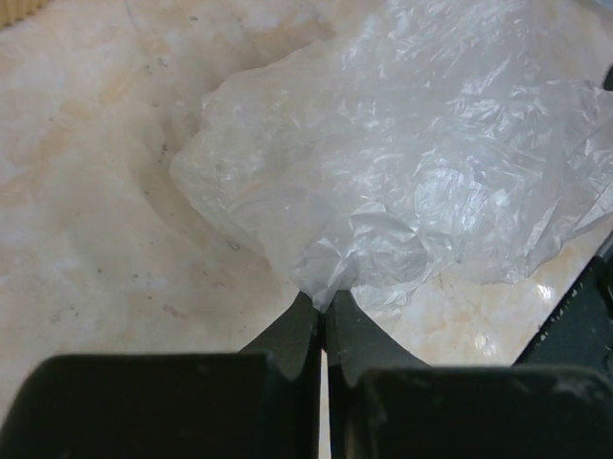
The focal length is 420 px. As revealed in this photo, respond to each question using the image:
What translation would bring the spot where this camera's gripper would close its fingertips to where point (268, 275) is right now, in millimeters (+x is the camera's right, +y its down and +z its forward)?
(-25, 3, 54)

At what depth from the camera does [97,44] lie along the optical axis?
176 mm

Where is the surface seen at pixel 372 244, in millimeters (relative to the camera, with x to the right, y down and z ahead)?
(20, 5, 128)

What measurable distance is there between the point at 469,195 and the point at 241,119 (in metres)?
0.087

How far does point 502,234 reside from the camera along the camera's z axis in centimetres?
15.7

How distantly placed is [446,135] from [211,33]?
0.124 m

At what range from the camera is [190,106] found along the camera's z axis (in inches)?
7.54

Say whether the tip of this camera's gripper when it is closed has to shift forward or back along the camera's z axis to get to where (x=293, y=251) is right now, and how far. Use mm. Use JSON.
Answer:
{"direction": "back", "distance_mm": 23}

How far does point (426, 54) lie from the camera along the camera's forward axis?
0.499ft

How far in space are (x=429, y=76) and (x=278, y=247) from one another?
3.35 inches

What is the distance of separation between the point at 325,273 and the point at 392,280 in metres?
0.024

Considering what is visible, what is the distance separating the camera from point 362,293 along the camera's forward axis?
0.429 ft

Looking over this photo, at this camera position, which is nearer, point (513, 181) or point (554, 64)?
point (513, 181)

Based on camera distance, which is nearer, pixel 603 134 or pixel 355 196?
pixel 355 196

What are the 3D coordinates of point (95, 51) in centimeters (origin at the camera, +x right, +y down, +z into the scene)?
(-8.8, -7.4, 17.5)

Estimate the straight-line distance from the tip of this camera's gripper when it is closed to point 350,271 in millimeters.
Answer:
25

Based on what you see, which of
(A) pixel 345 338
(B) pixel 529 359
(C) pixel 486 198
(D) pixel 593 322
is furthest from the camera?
(D) pixel 593 322

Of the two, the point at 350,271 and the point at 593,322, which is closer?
the point at 350,271

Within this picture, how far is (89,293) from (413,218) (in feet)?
0.423

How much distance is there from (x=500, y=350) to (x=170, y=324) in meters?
0.216

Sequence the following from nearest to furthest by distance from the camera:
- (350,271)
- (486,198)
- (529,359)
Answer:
(350,271), (486,198), (529,359)

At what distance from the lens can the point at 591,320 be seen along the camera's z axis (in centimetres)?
32.3

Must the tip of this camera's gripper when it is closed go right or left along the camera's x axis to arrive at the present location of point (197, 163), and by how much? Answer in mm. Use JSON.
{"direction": "left", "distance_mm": 48}

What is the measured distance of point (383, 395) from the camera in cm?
3.2

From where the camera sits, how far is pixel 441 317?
0.252 metres

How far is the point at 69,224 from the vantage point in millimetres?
166

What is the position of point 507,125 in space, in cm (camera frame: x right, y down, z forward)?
(7.8, -4.0, 15.6)
